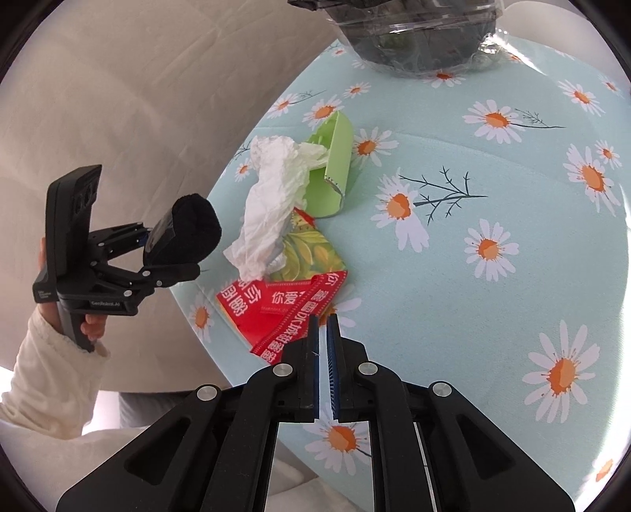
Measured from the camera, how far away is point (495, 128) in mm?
143

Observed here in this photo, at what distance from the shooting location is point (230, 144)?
1.727 feet

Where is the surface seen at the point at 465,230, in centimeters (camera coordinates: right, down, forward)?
(10.2, -2.1, 14.2)

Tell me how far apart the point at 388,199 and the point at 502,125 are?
136mm

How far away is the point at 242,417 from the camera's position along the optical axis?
54 millimetres

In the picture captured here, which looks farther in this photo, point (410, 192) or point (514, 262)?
point (410, 192)

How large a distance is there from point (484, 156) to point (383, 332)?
159mm

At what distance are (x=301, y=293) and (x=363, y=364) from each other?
9.5 centimetres

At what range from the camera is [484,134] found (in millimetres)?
148

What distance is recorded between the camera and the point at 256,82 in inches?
19.13

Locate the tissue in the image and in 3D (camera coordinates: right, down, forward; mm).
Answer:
[272, 196], at (-33, -51, 183)

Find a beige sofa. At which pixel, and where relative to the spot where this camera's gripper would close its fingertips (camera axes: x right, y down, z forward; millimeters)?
[138, 98], offset (-368, -376, 184)

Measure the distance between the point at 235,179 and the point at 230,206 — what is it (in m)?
0.05

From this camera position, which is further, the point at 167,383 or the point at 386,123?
the point at 167,383

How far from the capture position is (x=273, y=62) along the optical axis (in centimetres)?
48.3

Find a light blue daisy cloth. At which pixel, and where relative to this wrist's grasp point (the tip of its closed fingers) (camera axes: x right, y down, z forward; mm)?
(492,244), offset (116, -48, -1)

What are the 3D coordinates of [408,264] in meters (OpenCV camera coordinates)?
(0.064, 0.002, 0.158)

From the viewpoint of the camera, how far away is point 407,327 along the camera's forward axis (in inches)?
5.71

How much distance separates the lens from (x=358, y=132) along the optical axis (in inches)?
8.71

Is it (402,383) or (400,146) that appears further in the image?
(400,146)
